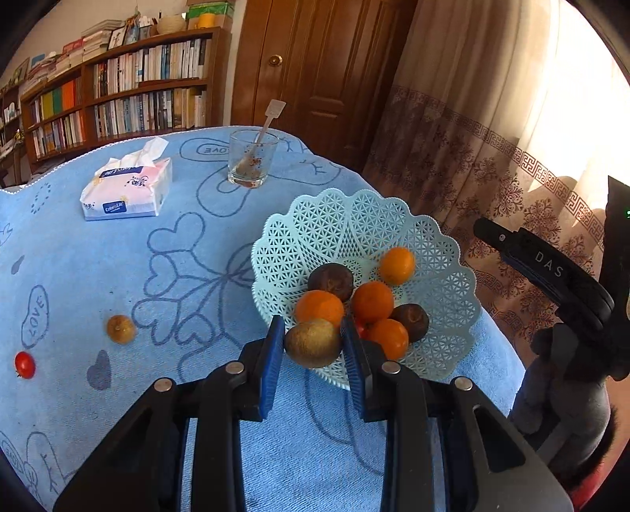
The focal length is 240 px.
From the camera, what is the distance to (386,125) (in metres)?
0.98

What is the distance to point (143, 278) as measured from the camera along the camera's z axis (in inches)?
7.95

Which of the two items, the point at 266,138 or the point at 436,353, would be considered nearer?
the point at 436,353

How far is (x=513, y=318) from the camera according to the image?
50.3 cm

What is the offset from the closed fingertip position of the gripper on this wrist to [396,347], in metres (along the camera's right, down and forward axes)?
(0.065, 0.033, 0.040)

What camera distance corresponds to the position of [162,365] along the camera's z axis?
6.11 inches

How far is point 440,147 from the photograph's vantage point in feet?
2.76

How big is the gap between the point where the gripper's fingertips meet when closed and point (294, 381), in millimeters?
77

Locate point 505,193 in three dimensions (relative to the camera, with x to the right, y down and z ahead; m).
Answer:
(0.537, -0.184, 0.501)

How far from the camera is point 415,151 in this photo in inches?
35.01

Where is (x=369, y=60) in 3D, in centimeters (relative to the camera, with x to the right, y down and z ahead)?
(29.9, -105.8, 93.4)

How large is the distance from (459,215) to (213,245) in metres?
0.82

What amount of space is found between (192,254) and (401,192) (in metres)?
1.00

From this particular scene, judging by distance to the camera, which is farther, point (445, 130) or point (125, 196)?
point (445, 130)

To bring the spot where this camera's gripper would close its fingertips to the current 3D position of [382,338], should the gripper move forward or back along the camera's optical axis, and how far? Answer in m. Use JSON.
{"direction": "forward", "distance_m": 0.044}

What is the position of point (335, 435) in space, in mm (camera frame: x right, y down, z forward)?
(17, 134, 150)

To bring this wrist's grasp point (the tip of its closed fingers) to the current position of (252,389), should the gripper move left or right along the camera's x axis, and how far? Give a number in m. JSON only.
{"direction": "left", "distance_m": 0.020}

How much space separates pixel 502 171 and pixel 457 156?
195mm

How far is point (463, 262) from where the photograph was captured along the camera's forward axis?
2.201ft

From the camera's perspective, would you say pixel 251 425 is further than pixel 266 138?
No

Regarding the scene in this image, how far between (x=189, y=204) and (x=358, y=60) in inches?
48.83

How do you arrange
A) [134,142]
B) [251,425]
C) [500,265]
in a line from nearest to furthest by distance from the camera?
[251,425] < [134,142] < [500,265]

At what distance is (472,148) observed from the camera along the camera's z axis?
2.005 ft

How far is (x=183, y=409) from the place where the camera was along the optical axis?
6.1 cm

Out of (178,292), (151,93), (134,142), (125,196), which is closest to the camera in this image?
(178,292)

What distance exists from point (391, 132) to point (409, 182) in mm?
245

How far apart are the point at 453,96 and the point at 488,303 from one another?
79.8 centimetres
